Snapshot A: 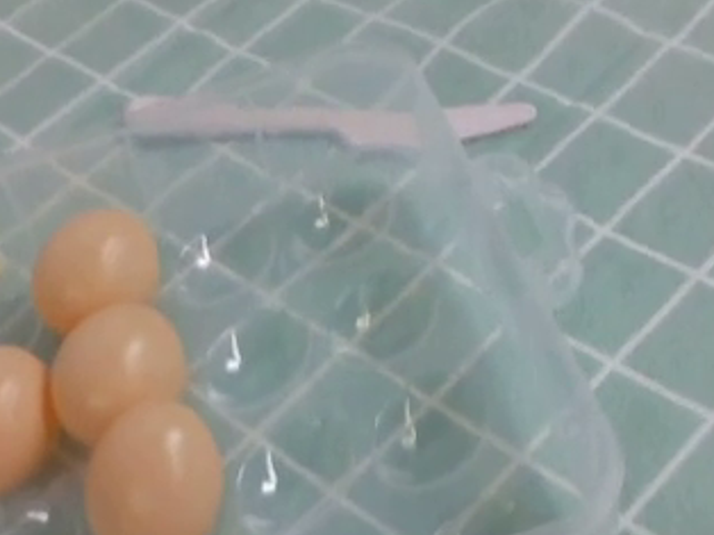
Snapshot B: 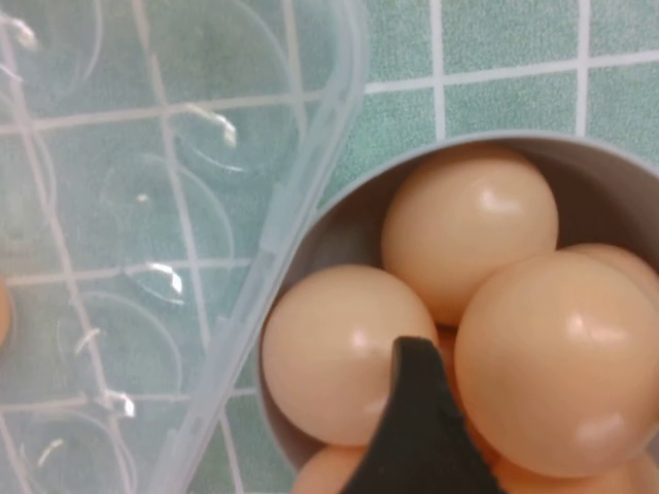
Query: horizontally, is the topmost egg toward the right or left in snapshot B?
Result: Right.
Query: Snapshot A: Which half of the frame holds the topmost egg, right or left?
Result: Left.
